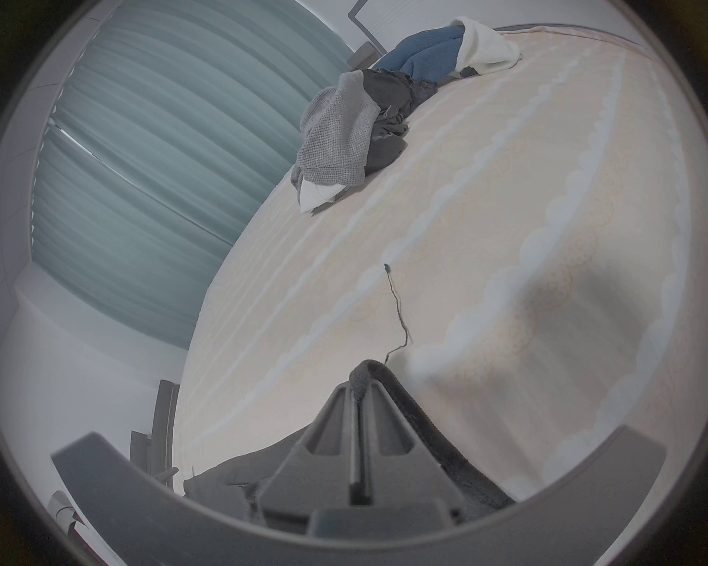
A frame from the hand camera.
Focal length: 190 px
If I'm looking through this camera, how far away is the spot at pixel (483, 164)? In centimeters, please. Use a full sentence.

The camera sees the spot at pixel (483, 164) at a depth of 12 centimeters.

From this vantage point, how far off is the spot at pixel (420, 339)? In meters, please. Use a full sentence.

Relative to the camera, the spot at pixel (420, 339) sits at a depth of 0.10 meters.

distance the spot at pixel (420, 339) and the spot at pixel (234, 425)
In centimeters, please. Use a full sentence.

The spot at pixel (420, 339) and the spot at pixel (234, 425) sit about 26 centimeters from each other.

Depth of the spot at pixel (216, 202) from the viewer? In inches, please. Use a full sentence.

Along the camera's viewing axis, the spot at pixel (216, 202) is 43 inches out.

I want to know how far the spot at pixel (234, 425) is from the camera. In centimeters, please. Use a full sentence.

The spot at pixel (234, 425) has a depth from the camera of 19 centimeters.

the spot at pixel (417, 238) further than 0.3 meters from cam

No.

